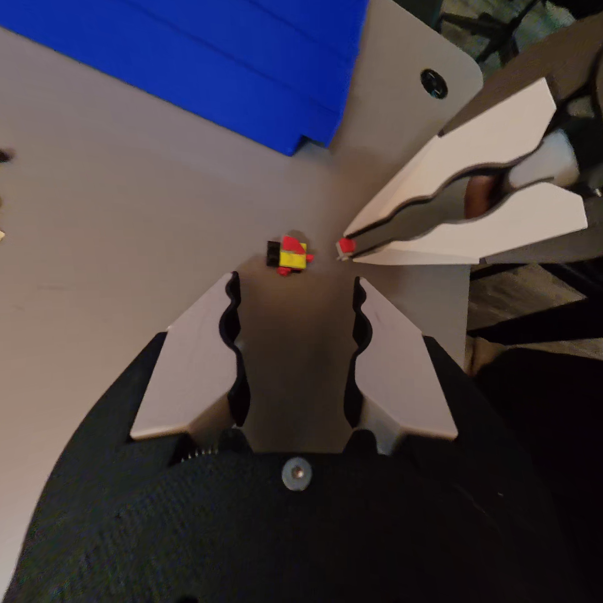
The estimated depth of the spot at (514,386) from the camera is 26.0 cm.
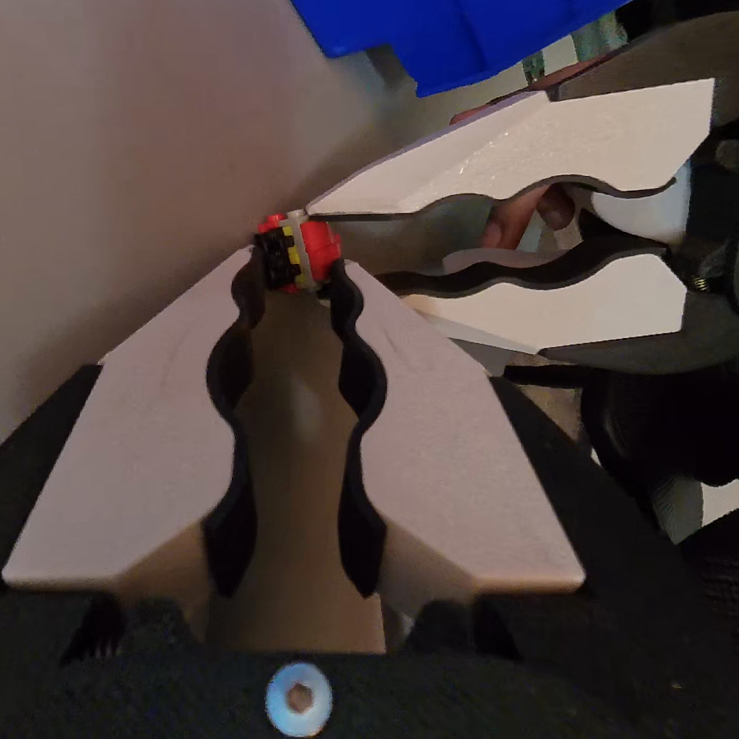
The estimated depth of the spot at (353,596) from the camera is 19.9 cm.
